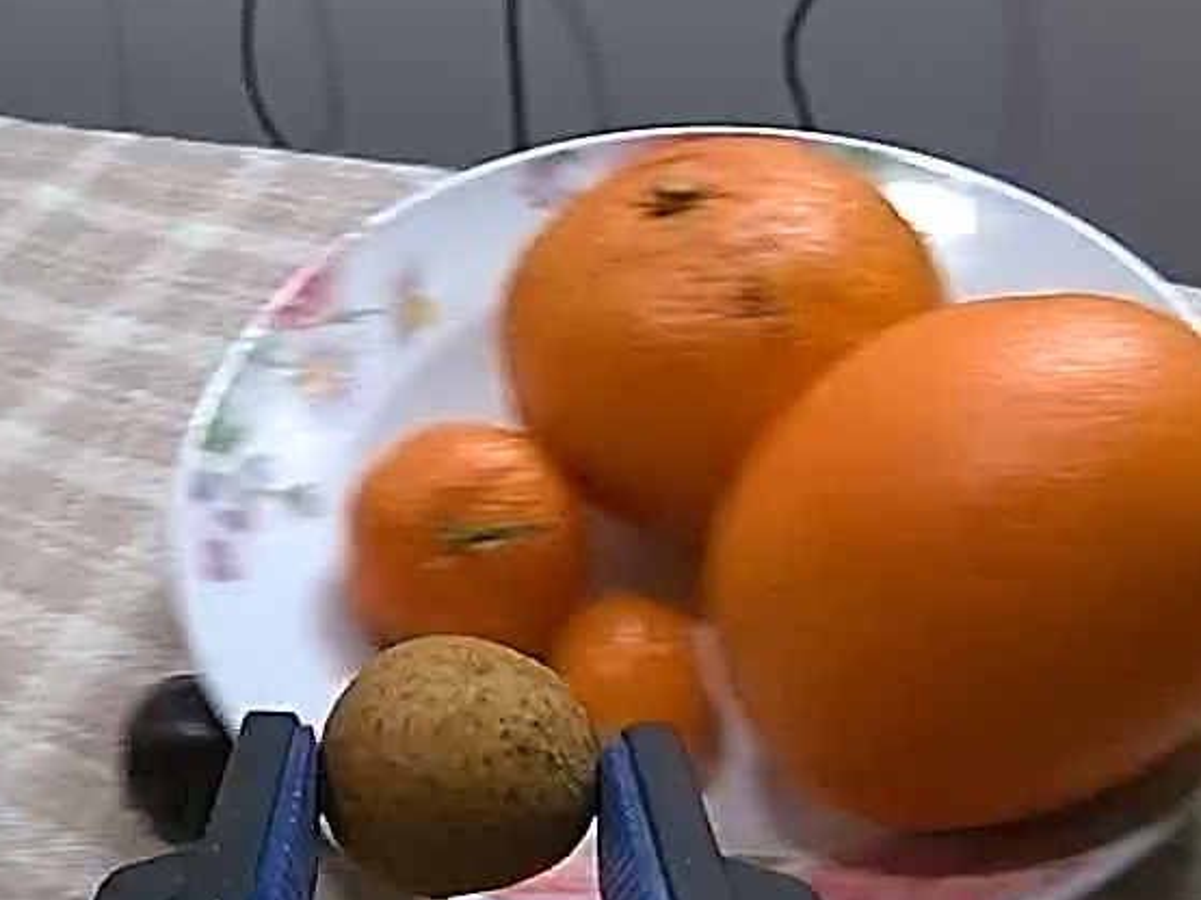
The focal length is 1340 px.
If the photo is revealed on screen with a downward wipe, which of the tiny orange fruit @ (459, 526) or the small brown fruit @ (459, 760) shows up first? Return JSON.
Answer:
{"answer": "the tiny orange fruit"}
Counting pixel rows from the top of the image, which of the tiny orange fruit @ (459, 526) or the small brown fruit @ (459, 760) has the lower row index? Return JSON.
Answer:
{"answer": "the tiny orange fruit"}
